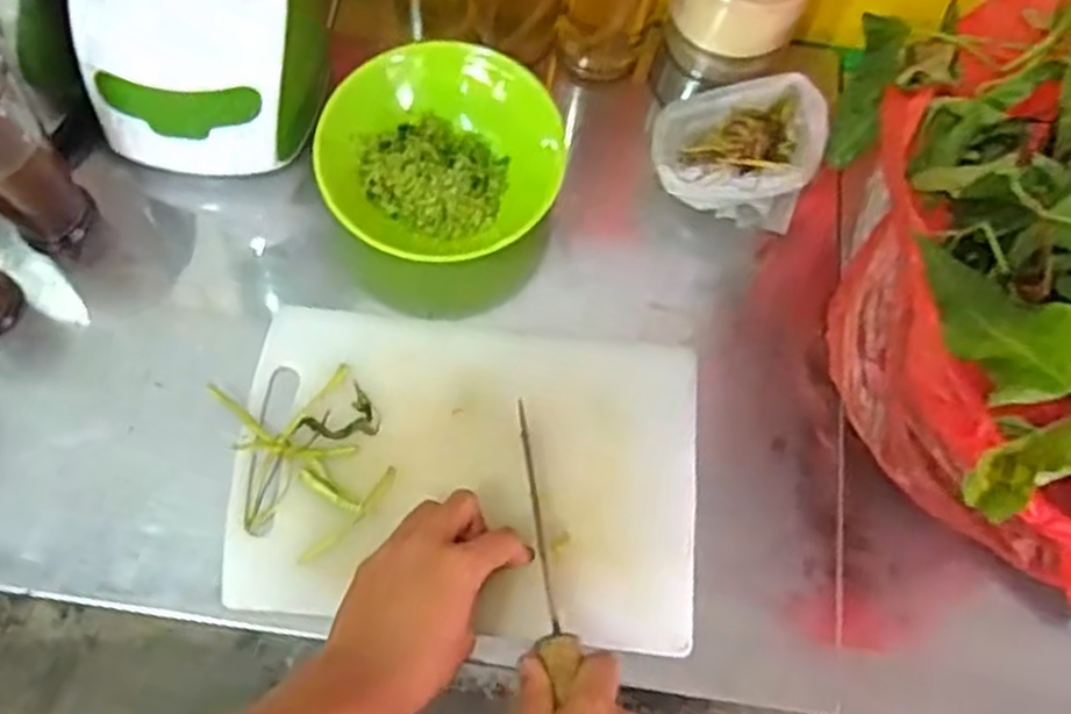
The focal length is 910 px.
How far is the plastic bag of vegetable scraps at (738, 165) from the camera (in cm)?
65.3
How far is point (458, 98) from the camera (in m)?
0.61
